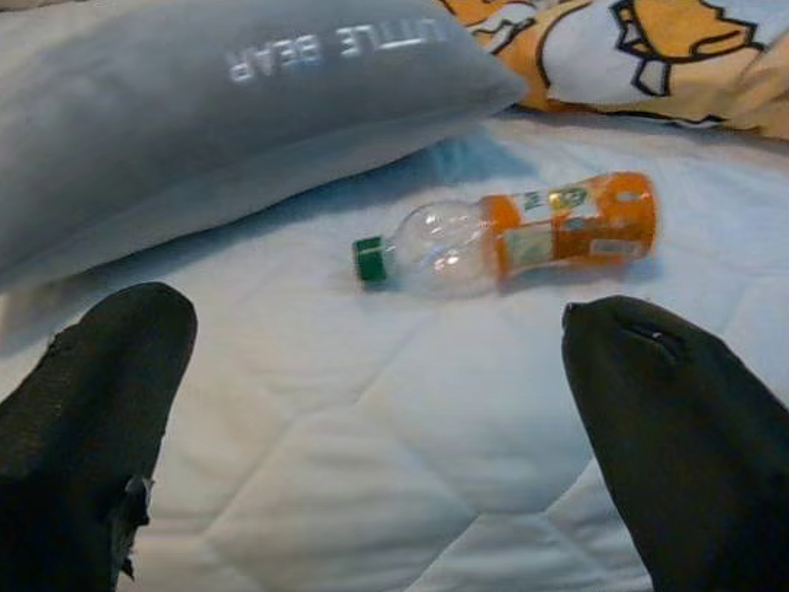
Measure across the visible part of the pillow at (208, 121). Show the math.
Physical size ≈ 16.0 cm
Edge pixels: (168, 0), (240, 216)
Apparent size = √((240 - 168)² + (216 - 0)²) = 228 px
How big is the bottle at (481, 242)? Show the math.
Physical size ≈ 17.9 cm
Edge pixels: (355, 264), (656, 214)
Apparent size = √((656 - 355)² + (264 - 214)²) = 305 px
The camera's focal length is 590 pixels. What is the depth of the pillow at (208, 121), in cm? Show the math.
Distance = focal length × physical size / apparent size = 590 × 16.0 / 228 = 41.4 cm
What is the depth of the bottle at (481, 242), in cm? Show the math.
Distance = focal length × physical size / apparent size = 590 × 17.9 / 305 = 34.6 cm
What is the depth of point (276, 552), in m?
0.337
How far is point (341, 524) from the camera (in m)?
0.335
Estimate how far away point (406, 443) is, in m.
0.340
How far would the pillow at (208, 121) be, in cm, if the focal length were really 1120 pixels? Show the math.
Distance = focal length × physical size / apparent size = 1120 × 16.0 / 228 = 78.6 cm
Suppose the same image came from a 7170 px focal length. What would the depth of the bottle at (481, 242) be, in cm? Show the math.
Distance = focal length × physical size / apparent size = 7170 × 17.9 / 305 = 420.8 cm
